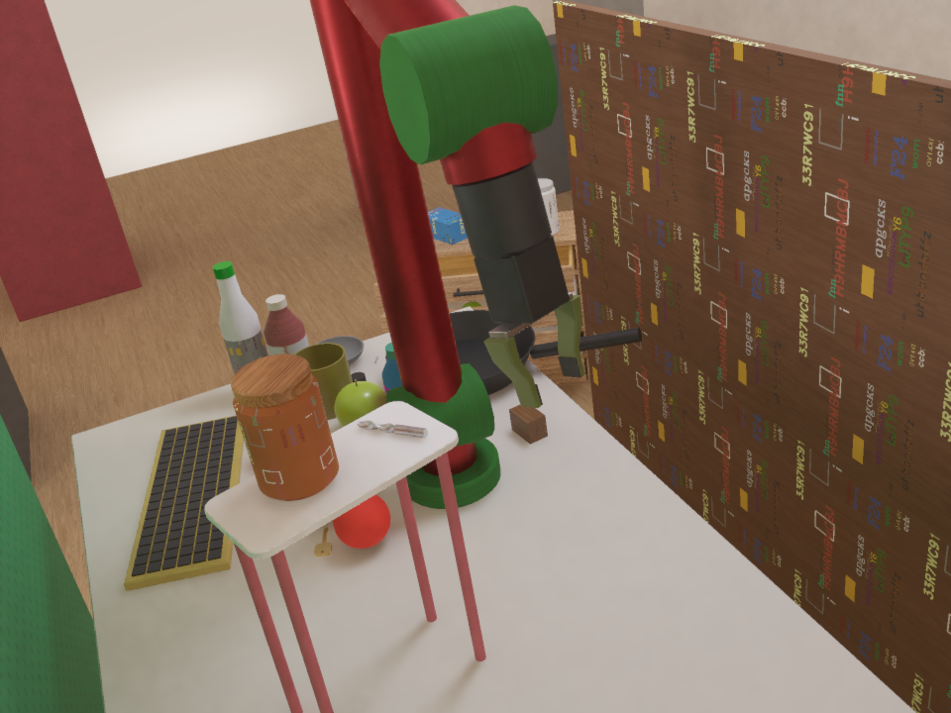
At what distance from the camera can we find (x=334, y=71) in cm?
107.2

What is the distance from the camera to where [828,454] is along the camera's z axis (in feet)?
4.28

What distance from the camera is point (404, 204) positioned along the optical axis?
1124mm

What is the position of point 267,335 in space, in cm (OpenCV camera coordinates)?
(-32.1, -3.3, 151.6)

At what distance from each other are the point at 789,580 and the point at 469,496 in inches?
22.39

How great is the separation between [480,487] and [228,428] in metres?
0.45

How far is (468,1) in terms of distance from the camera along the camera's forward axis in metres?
5.52

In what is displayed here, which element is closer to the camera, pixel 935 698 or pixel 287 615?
pixel 287 615

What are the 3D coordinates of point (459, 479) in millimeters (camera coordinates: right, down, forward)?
(-21, 158, 1261)

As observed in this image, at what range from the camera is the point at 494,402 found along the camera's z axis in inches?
58.15

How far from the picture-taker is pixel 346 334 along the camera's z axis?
3.35 metres

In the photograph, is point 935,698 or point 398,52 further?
point 935,698

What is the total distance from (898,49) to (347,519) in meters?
3.37

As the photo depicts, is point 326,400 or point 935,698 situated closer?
point 935,698

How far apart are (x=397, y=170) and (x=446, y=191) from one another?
3397 millimetres

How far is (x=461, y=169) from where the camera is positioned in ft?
2.54

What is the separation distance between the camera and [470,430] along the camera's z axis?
1239mm
